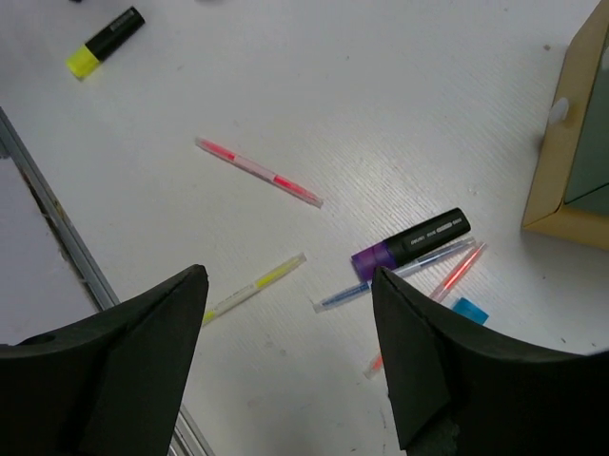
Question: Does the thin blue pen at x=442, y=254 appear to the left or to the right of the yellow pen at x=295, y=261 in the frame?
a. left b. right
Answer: b. right

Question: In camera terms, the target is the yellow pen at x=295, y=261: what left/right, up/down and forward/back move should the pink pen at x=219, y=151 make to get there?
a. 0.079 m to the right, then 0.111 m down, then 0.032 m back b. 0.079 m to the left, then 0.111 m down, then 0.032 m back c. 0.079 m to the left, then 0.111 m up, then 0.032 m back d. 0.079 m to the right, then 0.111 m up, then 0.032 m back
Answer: a. 0.079 m to the right, then 0.111 m down, then 0.032 m back

